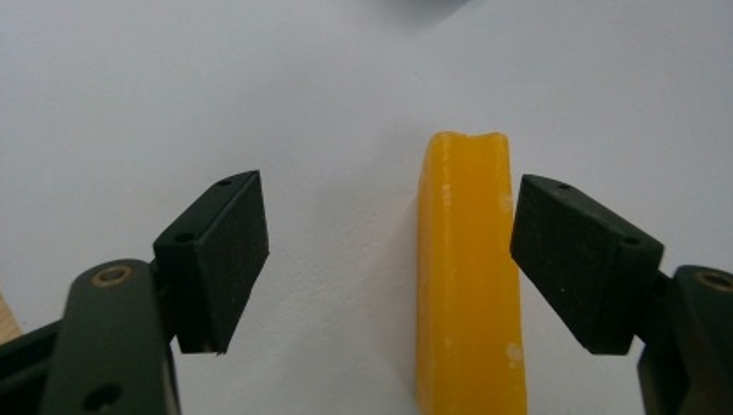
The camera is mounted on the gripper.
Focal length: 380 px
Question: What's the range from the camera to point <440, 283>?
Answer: Approx. 13.0 cm

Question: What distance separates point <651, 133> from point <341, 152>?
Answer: Approx. 17.6 cm

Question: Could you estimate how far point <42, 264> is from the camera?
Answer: Approx. 19.5 cm

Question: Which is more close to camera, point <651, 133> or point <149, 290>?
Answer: Point <149, 290>

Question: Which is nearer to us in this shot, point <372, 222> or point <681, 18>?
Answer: Point <372, 222>

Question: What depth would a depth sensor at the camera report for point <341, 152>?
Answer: Approx. 21.3 cm

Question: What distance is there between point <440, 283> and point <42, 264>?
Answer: Approx. 20.5 cm

